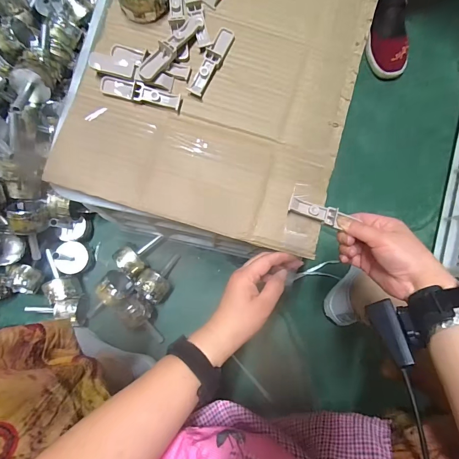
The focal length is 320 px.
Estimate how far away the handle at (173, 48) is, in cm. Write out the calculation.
Edge pixels: (196, 17), (141, 80)
True size ≈ 10.3 cm
Size in pixels = √((196 - 141)² + (80 - 17)²) = 84 px
Depth = focal length × true size / size in pixels = 320 × 10.3 / 84 = 39.2 cm
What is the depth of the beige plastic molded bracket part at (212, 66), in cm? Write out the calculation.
Edge pixels: (228, 29), (192, 95)
True size ≈ 9.4 cm
Size in pixels = √((228 - 192)² + (95 - 29)²) = 75 px
Depth = focal length × true size / size in pixels = 320 × 9.4 / 75 = 40.1 cm
